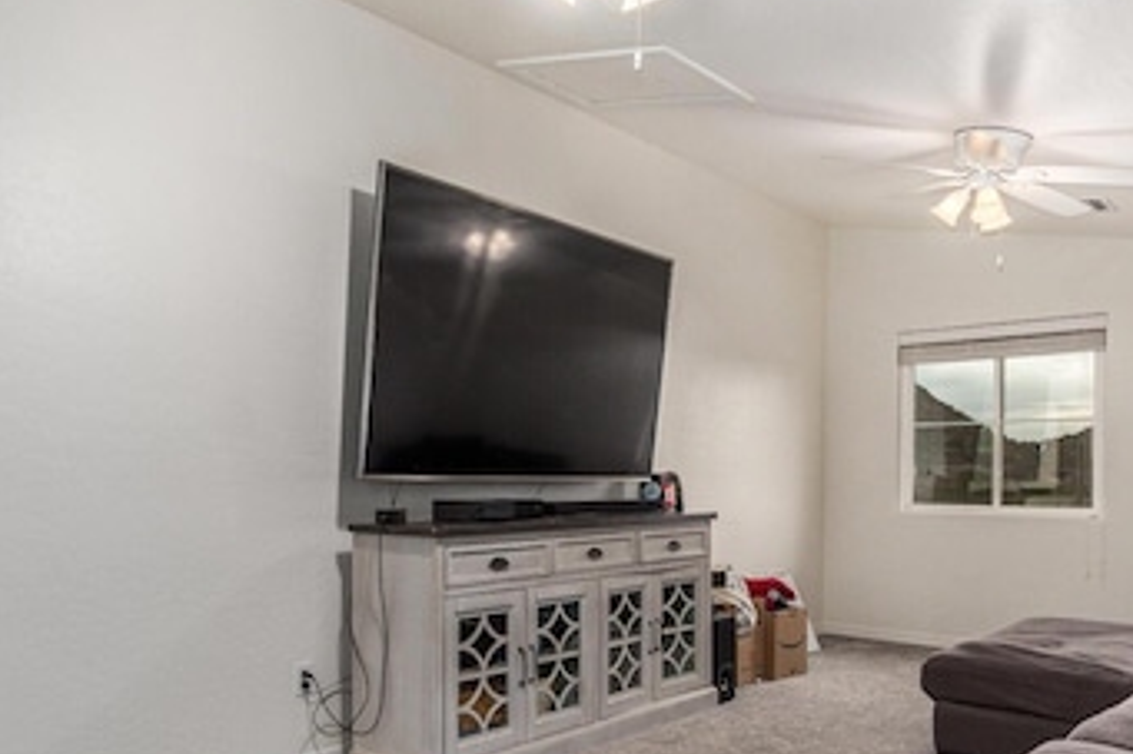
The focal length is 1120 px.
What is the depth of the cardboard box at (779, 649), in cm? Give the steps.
Edge pixels: (784, 607), (783, 679)
True span ≈ 35.2 cm
Span in pixels = √((784 - 783)² + (679 - 607)²) = 72 px
Depth = focal length · true span / span in pixels = 1120 · 35.2 / 72 = 547.6 cm
